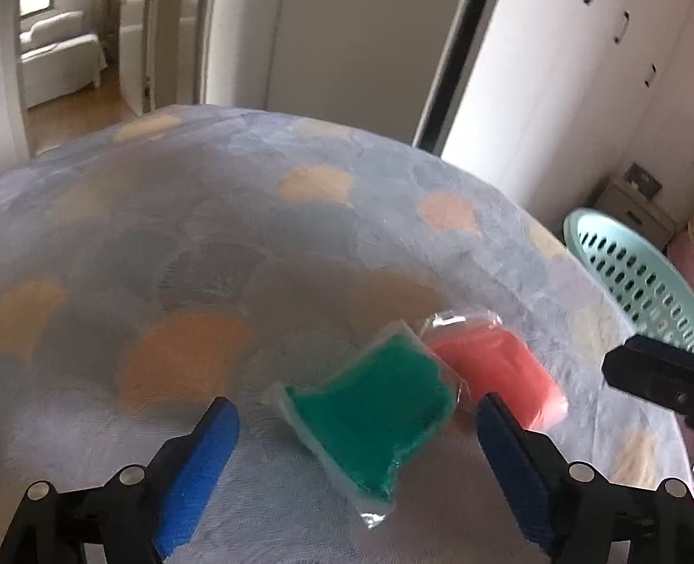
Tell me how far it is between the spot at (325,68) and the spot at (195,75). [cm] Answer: 36.1 cm.
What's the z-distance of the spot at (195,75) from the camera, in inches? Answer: 30.6 in.
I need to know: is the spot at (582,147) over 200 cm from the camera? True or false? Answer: False.
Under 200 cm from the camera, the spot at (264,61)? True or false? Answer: True.
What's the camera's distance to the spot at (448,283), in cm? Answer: 19.3 cm.
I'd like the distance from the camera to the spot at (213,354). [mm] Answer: 136 mm.
